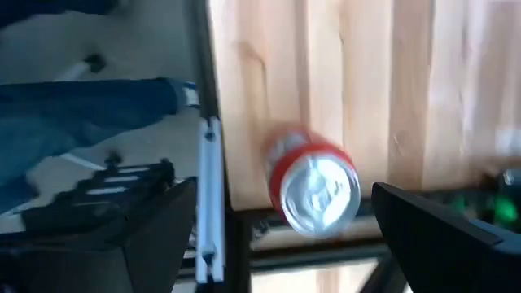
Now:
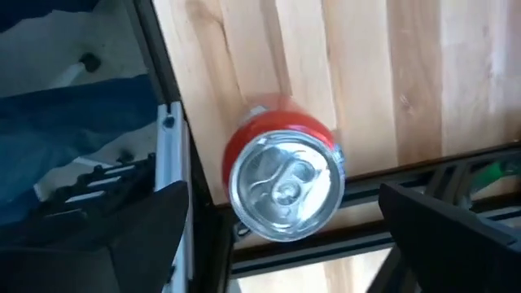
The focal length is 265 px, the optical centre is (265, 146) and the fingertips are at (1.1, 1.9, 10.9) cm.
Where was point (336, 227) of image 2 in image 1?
[334, 240]
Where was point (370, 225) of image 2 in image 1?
[359, 241]
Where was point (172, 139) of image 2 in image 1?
[213, 151]
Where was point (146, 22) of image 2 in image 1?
[202, 52]
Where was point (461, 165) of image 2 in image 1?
[436, 197]
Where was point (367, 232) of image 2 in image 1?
[357, 246]
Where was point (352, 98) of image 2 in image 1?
[357, 133]
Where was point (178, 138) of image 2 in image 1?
[218, 151]
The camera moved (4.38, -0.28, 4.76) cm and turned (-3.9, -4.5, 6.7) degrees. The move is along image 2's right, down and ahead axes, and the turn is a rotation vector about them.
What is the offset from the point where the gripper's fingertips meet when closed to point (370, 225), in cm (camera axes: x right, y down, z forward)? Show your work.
In image 1: (359, 241)
Lens distortion: small
Corrected for the turn = (359, 241) rotated by (3.9, 4.5, -6.7) degrees = (391, 211)
Disparity in x = 391 - 370 = 21 px
Pixels from centre = 391 - 265 = 126 px
Depth = (focal length · move right - pixels from centre · move ahead) / disparity = (265 · 4.38 - 126 · 4.76) / 21 = (1160.7 - 599.76) / 21 = 560.94 / 21 = 26.7 cm
Right of the camera = (x - centre x) · depth / focal length = (370 - 265) · 26.7 / 265 = 10.6 cm
Down from the camera = (y - centre y) · depth / focal length = (225 - 146) · 26.7 / 265 = 8.0 cm
From the fingertips = (right, down, depth) - fingertips = (10.6, 8.0, 26.7) - (1.1, 1.9, 10.9) = (9.5, 6.1, 15.8) cm
Would the fingertips close on that exact spot? no
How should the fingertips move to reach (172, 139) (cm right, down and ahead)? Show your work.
In image 1: (213, 151)
Lens distortion: small
Corrected for the turn = (213, 151) rotated by (3.9, 4.5, -6.7) degrees = (234, 138)
Disparity in x = 234 - 172 = 62 px
Pixels from centre = 234 - 265 = -31 px
Depth = (focal length · move right - pixels from centre · move ahead) / disparity = (265 · 4.38 - (-31) · 4.76) / 62 = (1160.7 - (-147.56)) / 62 = 1308.26 / 62 = 21.1 cm
Right of the camera = (x - centre x) · depth / focal length = (172 - 265) · 21.1 / 265 = -7.4 cm
Down from the camera = (y - centre y) · depth / focal length = (139 - 146) · 21.1 / 265 = -0.6 cm
From the fingertips = (right, down, depth) - fingertips = (-7.4, -0.6, 21.1) - (1.1, 1.9, 10.9) = (-8.5, -2.5, 10.2) cm
Would the fingertips close on that exact spot? no
